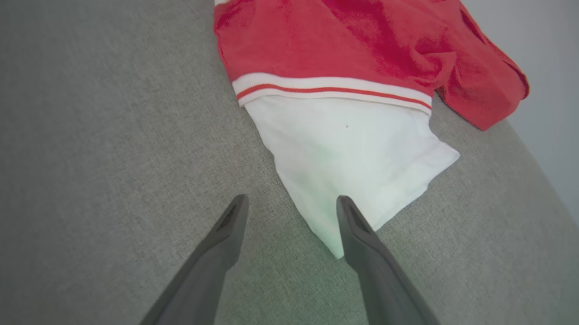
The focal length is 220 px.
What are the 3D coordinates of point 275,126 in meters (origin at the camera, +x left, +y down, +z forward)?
(0.009, -0.024, 0.155)

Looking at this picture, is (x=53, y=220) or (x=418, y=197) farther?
(x=418, y=197)

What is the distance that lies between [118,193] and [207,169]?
0.178 ft

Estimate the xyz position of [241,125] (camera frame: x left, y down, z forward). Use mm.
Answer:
(32, -25, 155)

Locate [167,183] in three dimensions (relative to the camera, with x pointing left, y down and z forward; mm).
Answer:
(75, 14, 139)

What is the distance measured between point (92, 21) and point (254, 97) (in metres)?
0.137

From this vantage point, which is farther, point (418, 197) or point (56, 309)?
point (418, 197)

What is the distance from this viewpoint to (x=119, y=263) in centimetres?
12.5

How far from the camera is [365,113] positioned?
0.171 m

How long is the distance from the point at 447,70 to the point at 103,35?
273mm

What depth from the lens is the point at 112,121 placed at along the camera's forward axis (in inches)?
5.65

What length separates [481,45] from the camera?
0.646ft

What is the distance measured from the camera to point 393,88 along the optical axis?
179 millimetres

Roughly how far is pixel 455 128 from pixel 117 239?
0.280 meters

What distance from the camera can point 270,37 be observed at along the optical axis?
169mm

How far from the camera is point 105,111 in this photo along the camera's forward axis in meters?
0.145

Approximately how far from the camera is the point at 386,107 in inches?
6.95

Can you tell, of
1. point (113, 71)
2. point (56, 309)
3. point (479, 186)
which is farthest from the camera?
point (479, 186)

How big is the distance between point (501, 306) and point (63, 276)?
0.298 metres

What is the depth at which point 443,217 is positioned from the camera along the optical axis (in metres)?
0.171

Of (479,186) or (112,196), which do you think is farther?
(479,186)

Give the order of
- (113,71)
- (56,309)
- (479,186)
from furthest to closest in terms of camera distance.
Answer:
1. (479,186)
2. (113,71)
3. (56,309)

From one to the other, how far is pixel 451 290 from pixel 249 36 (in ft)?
0.771
